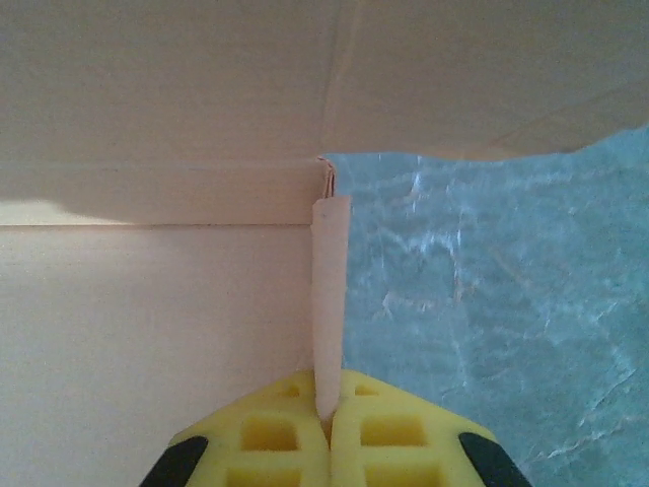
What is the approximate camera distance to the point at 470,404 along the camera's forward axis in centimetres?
15.1

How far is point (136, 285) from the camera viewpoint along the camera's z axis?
0.499 ft

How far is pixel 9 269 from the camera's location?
151mm

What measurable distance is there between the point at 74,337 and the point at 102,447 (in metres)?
0.04

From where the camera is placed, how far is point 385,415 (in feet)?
0.23

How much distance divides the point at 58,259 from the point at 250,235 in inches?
2.95

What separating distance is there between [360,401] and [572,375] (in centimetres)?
12.8

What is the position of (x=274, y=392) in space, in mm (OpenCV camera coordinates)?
(-11, 30, 79)

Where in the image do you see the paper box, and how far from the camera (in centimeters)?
[152,304], 15.0 centimeters

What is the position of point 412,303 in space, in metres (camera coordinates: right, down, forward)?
(0.034, 0.026, 0.161)

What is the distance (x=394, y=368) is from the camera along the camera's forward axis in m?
0.15

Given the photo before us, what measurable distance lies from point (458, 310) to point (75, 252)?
0.15 meters

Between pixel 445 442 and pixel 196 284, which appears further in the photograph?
pixel 196 284

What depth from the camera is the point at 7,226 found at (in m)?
0.16

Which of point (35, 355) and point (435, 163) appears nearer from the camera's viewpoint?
point (35, 355)

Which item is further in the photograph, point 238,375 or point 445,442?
point 238,375

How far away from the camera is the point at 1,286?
0.488 ft

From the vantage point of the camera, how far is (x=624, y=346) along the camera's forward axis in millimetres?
166
